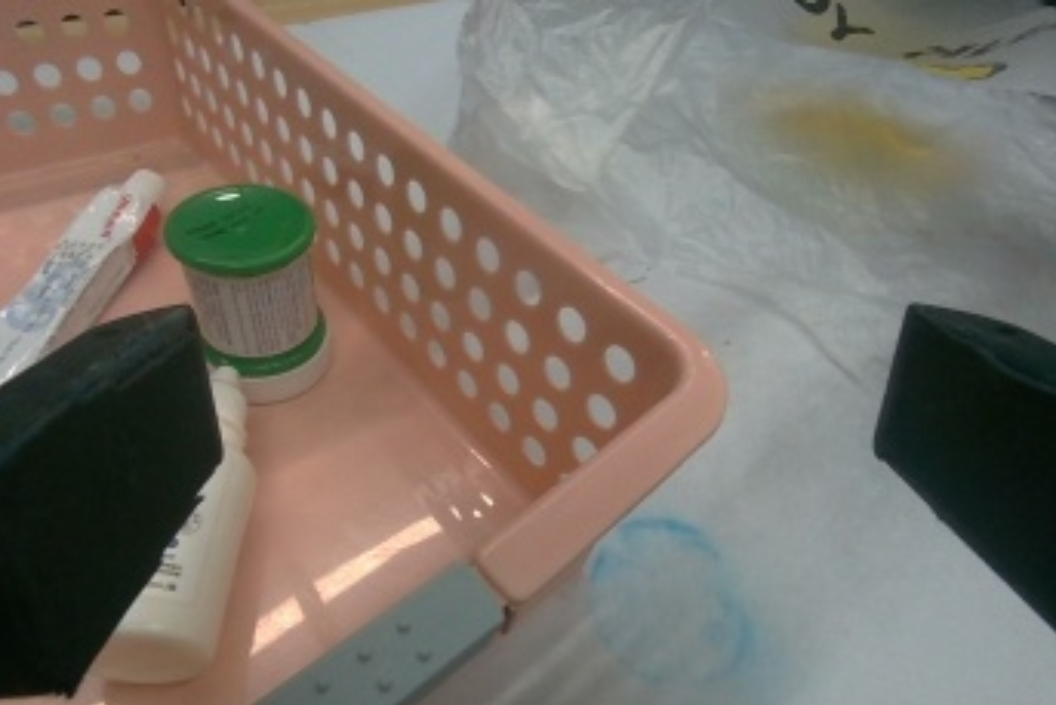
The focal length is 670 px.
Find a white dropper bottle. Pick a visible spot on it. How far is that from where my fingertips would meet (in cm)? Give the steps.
Where the fingertips would meet: pixel (544, 341), depth ~ 10.8 cm
White dropper bottle: pixel (158, 651), depth ~ 13.8 cm
Ahead = object depth - fingertip depth = 13.8 - 10.8 = 3.0 cm
Right of the fingertips ~ -7.9 cm
Down from the fingertips ~ 6.3 cm
Total distance = sqrt(ahead**2 + right**2 + down**2) = sqrt(3.0**2 + (-7.9)**2 + 6.3**2) = 10.5 cm
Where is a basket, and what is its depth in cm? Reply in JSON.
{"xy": [515, 398], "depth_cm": 18.1}
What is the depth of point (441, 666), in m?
0.086
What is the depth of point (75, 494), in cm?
5.9
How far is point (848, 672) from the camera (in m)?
0.176
